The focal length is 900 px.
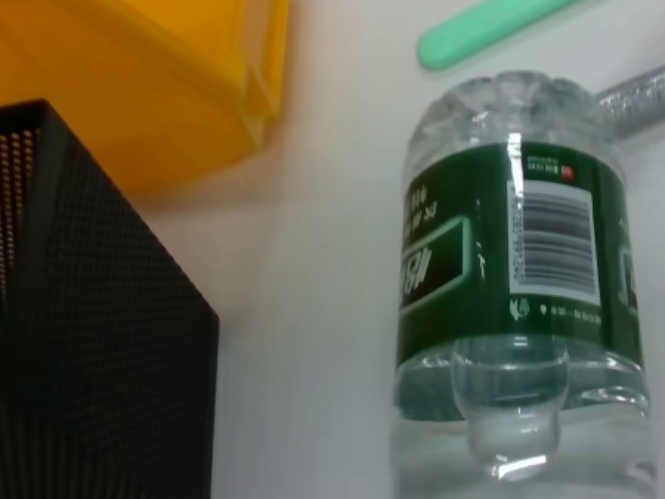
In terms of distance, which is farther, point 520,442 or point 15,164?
point 15,164

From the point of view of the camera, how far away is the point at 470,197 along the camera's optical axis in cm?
22.3

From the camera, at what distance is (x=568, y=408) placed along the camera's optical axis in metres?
0.19

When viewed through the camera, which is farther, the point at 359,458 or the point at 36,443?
the point at 359,458

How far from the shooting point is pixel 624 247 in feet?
0.74

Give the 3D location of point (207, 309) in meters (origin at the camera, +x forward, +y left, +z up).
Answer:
(0.284, 0.040, -0.019)

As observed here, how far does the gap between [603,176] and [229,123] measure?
0.384ft

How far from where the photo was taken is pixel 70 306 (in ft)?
0.65

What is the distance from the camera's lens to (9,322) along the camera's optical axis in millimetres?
175

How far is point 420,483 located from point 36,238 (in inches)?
3.87

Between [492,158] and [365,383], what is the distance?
82mm

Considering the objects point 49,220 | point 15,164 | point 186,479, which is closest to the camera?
point 49,220

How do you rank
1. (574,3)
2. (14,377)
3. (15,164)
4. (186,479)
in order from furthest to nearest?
(574,3) > (186,479) > (15,164) > (14,377)

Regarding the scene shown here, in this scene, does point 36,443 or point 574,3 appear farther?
point 574,3

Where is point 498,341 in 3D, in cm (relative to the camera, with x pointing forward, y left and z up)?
(20.1, -3.7, -2.1)

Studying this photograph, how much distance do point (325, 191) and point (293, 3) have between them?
0.320 feet

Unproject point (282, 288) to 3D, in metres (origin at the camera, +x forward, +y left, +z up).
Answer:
(0.294, 0.016, -0.013)

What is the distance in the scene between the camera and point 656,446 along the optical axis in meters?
0.24

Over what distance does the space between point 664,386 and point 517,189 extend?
0.07m

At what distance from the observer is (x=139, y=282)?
0.775ft

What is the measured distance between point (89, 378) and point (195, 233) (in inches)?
4.70

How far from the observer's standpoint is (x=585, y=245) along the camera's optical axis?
0.21 m

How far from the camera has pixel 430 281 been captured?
220mm
